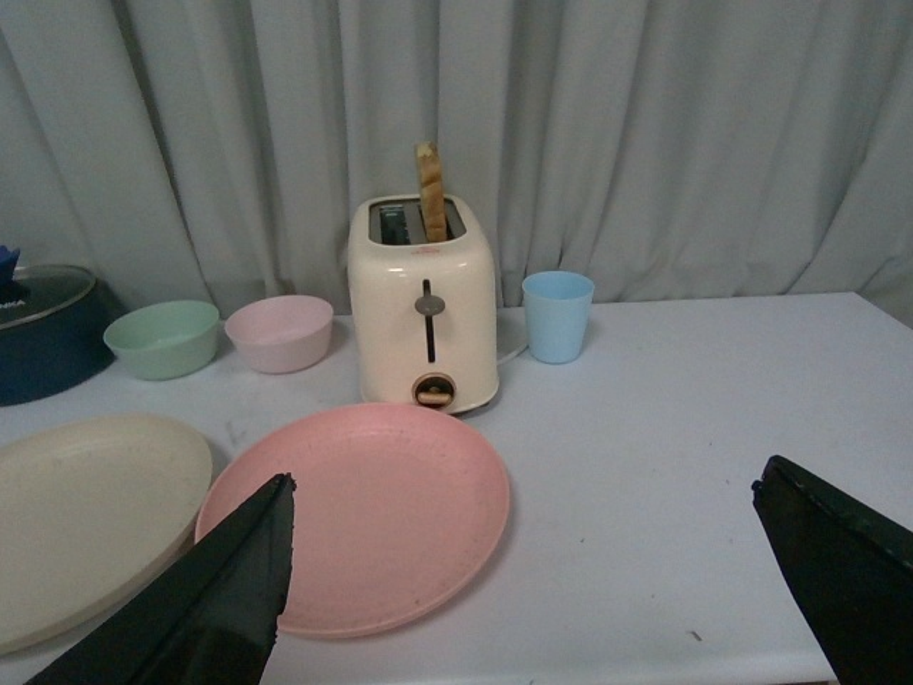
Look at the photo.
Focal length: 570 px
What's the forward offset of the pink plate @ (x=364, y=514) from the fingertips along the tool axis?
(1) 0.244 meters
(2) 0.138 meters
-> (1) 0.244 meters
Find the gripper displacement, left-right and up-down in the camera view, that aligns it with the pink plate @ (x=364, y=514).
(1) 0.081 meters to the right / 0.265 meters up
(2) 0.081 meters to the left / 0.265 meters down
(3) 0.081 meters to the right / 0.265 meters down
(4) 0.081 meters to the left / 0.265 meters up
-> (2) 0.081 meters to the left / 0.265 meters down
